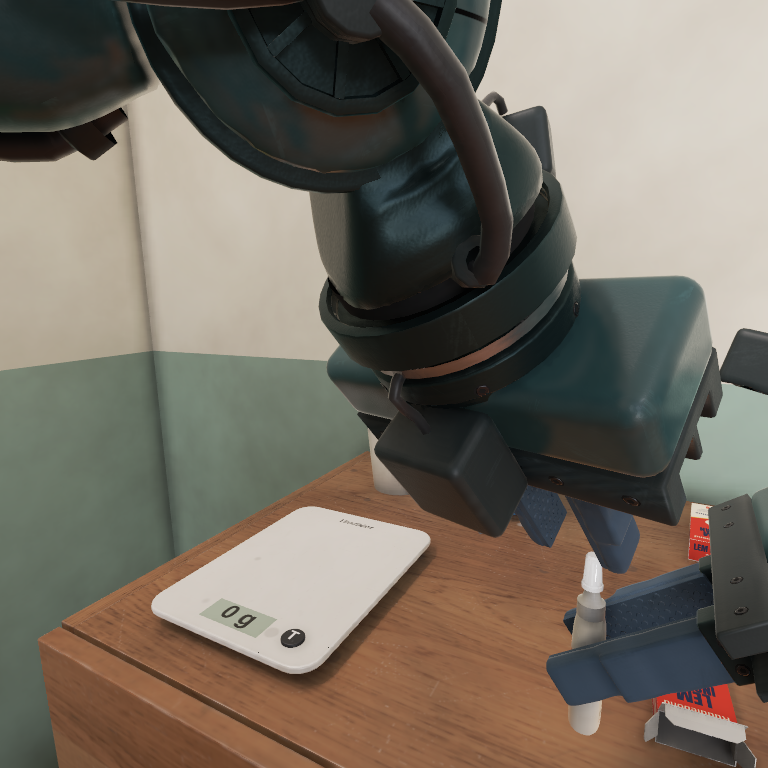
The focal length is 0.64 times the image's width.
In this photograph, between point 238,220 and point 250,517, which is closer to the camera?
point 250,517

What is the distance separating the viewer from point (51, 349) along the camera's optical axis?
2.950 feet

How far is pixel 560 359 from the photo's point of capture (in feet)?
0.403

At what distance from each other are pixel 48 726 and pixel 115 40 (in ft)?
4.119

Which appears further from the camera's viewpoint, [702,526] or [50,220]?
[50,220]

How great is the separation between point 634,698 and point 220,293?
0.905 meters

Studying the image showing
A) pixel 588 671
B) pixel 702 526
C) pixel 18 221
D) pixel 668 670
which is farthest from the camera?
pixel 18 221

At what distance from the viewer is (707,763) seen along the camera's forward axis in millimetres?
284

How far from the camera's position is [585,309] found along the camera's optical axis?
0.428 feet

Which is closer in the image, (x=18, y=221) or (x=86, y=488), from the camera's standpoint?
(x=18, y=221)

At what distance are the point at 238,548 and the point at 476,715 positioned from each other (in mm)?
275

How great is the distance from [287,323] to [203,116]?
2.693 feet

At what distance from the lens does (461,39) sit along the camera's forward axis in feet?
0.276

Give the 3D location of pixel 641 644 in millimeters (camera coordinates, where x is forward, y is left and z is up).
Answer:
(208, -106, -108)

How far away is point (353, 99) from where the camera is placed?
0.079 meters

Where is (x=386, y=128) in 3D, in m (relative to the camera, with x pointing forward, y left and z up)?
(0.087, 0.000, 0.044)

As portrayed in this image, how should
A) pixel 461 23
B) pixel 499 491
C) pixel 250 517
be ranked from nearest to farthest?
pixel 461 23
pixel 499 491
pixel 250 517

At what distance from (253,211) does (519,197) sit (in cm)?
86.1

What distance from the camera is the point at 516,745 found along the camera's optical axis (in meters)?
0.298

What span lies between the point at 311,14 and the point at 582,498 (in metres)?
0.131

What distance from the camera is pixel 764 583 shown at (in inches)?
6.94

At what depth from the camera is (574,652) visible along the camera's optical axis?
23.1cm

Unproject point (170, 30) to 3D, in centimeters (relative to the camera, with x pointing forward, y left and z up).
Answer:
(7.3, 3.1, 5.2)
